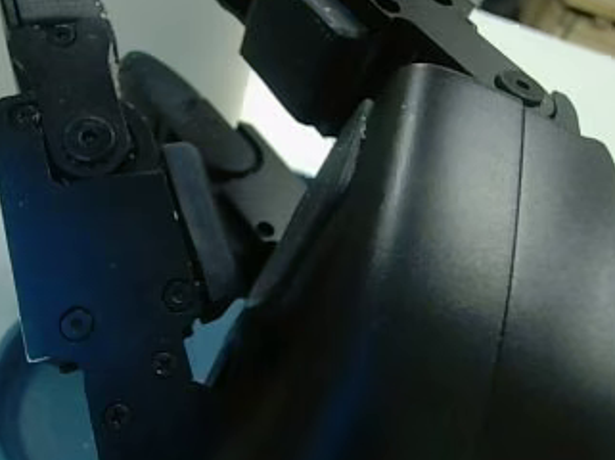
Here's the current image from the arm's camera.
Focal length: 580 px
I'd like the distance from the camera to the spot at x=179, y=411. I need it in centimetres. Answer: Approx. 7.4cm.
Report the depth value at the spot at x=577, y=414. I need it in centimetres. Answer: Approx. 6.1cm.
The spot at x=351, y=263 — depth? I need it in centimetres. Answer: Approx. 6.3cm.
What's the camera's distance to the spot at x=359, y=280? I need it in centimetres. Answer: Approx. 6.2cm.
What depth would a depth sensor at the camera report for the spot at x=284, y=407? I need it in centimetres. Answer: Approx. 6.0cm.
